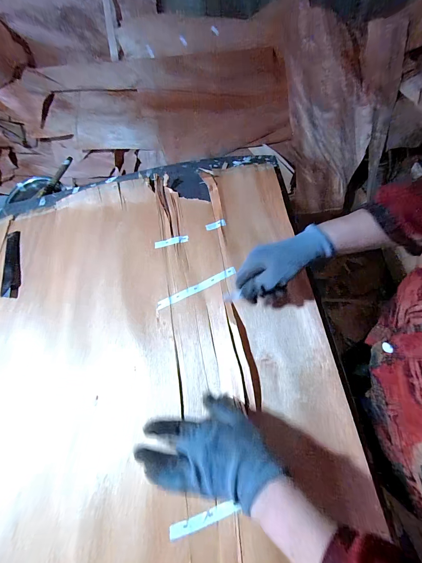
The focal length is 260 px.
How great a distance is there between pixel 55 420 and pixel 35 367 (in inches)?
3.68

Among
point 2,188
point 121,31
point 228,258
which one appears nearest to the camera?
point 228,258

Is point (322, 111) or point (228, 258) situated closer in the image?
point (228, 258)

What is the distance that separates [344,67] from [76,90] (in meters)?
1.17

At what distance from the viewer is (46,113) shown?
1114mm

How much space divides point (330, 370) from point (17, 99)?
147.0 centimetres

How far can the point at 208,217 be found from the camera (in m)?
0.50

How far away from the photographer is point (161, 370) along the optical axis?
0.40m

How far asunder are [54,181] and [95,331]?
0.51m

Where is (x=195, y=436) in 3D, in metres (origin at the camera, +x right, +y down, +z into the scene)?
(-0.018, 0.186, 0.312)

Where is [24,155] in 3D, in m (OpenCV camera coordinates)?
(-0.843, -0.568, 1.177)

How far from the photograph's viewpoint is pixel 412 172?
56.78 inches

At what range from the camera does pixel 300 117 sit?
1172 millimetres

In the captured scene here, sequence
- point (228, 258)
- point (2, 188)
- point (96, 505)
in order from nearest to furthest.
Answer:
point (96, 505) → point (228, 258) → point (2, 188)

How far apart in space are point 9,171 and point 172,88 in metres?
0.82

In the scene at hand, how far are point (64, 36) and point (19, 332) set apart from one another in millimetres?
1284

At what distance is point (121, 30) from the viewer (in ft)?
3.45

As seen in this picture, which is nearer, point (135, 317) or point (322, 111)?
point (135, 317)

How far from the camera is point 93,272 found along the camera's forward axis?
1.530ft

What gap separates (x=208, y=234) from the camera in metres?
0.49

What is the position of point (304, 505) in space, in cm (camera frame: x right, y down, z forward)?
(8.9, 21.3, 24.9)

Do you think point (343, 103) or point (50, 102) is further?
point (343, 103)

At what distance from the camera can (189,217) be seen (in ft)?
1.66
